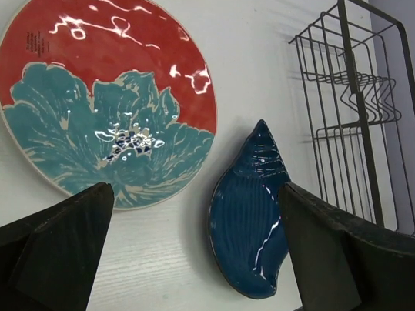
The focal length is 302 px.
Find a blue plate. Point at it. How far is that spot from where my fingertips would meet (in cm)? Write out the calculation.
Where the fingertips would meet: at (195, 185), depth ~ 14.9 cm
Blue plate: at (248, 210), depth ~ 37.2 cm
Ahead = object depth - fingertip depth = 37.2 - 14.9 = 22.3 cm
Right of the fingertips ~ 5.8 cm
Down from the fingertips ~ 5.5 cm
Distance = sqrt(ahead**2 + right**2 + down**2) = sqrt(22.3**2 + 5.8**2 + 5.5**2) = 23.7 cm
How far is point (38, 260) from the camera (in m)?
0.085
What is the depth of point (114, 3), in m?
0.283
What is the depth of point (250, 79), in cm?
43.0
